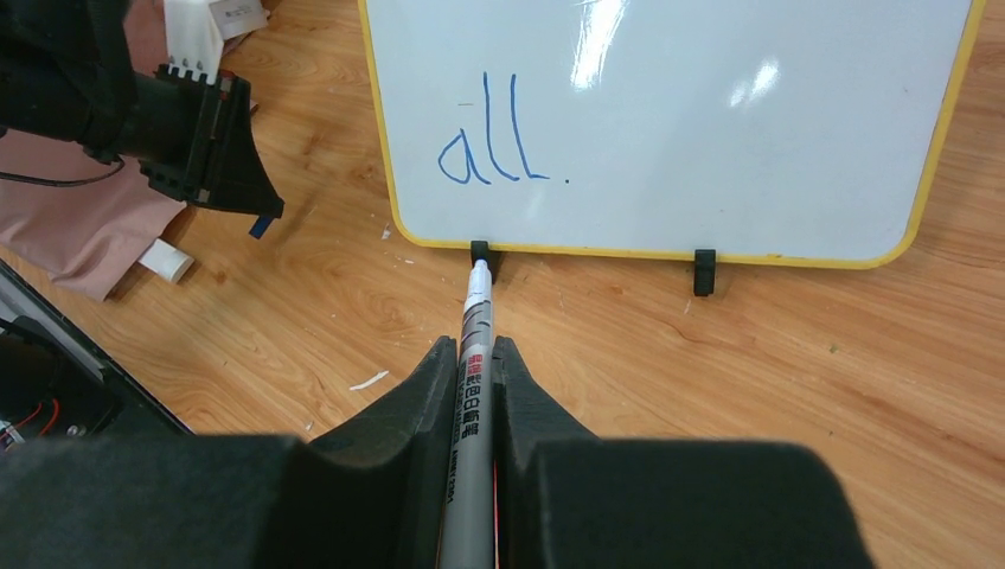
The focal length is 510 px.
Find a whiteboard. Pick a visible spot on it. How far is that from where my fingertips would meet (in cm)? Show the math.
Where the fingertips would meet: at (477, 348), depth ≈ 14.9 cm
Whiteboard: at (608, 127), depth ≈ 32.4 cm
Ahead = object depth − fingertip depth = 32.4 − 14.9 = 17.5 cm
Right of the fingertips ≈ 7.7 cm
Down from the fingertips ≈ -11.8 cm
Straight-line distance = √(ahead² + right² + down²) = √(17.5² + 7.7² + (-11.8)²) = 22.5 cm
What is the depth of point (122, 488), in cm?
3.2
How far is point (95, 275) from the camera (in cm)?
48.8
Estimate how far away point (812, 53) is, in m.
0.273
